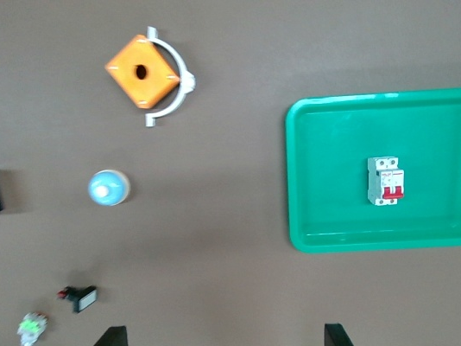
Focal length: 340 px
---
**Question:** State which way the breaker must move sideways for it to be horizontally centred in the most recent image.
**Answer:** Left.

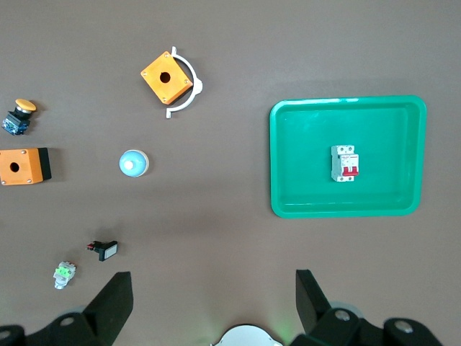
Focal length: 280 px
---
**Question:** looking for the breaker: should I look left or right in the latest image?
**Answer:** Right.

